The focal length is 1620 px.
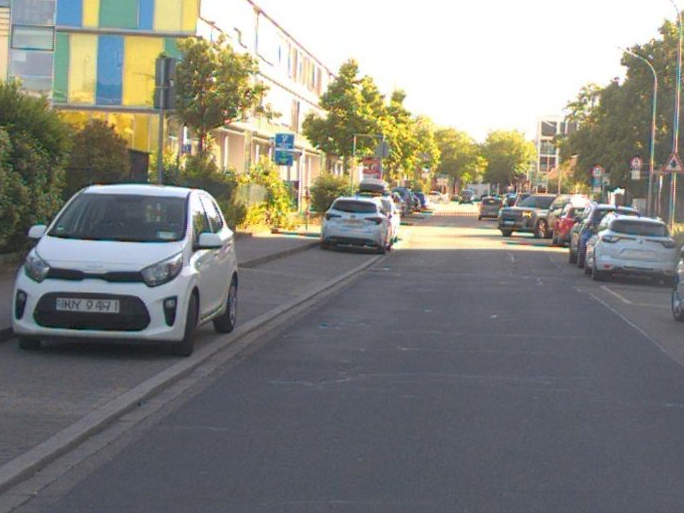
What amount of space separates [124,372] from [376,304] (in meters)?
10.0

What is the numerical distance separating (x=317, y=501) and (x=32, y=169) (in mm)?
15989

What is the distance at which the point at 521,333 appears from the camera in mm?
19136

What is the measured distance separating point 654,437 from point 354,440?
202cm

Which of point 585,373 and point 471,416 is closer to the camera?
point 471,416

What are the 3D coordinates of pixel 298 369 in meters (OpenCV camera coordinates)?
(-0.38, 0.97, 14.68)

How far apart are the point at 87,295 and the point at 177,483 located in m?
5.79

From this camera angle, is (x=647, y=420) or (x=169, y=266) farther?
(x=169, y=266)

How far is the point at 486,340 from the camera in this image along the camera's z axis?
17.7 meters

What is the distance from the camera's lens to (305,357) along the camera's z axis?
15.5 metres

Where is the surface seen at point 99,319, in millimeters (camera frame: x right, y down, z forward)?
(-2140, 536, 14788)

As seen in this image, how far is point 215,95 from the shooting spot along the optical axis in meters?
68.6

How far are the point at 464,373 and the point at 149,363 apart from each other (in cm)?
279

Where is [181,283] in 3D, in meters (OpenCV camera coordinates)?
(-1.43, 0.23, 14.85)

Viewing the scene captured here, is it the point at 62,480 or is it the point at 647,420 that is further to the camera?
the point at 647,420

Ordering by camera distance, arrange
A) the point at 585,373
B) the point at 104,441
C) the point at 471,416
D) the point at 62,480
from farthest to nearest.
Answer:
1. the point at 585,373
2. the point at 471,416
3. the point at 104,441
4. the point at 62,480

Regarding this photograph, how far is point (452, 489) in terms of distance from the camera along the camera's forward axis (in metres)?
9.02

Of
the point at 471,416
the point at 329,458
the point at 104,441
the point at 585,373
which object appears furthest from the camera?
the point at 585,373

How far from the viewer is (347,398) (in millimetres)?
12840

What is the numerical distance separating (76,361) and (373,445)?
15.7 feet

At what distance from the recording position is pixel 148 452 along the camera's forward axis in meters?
10.2

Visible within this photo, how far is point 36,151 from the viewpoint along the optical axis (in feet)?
79.7

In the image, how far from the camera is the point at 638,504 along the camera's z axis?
8.48 meters
